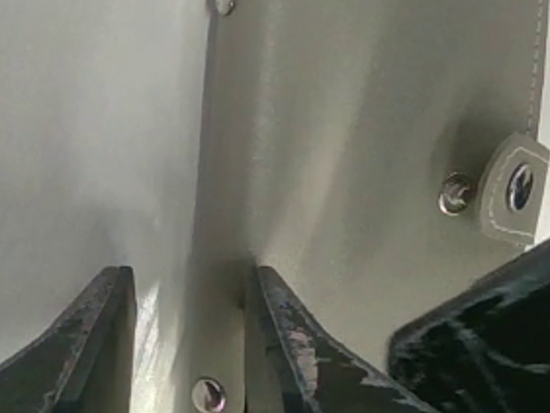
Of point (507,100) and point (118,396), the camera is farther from point (507,100).
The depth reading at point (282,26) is 149 millimetres.
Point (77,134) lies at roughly 142 millimetres from the camera.
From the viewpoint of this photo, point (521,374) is 108 millimetres away.
